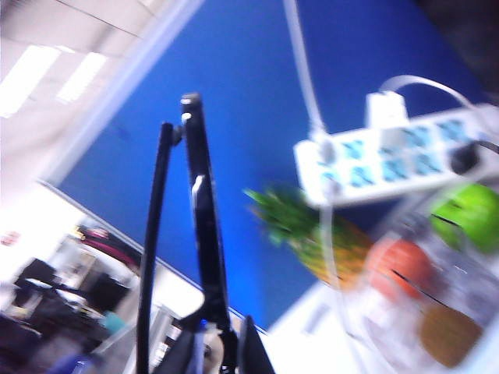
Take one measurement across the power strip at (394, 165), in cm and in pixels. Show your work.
True size ≈ 9.1 cm
Endpoints: (387, 129), (401, 195)
Apparent size = √((401 − 387)² + (195 − 129)²) = 67 px
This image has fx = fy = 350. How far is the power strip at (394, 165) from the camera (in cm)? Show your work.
Depth = focal length × true size / apparent size = 350 × 9.1 / 67 = 47.5 cm
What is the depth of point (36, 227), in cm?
446.6
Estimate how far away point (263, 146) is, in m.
0.534
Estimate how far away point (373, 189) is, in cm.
47.4
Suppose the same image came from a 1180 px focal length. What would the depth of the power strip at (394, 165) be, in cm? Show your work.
Depth = focal length × true size / apparent size = 1180 × 9.1 / 67 = 160.3 cm
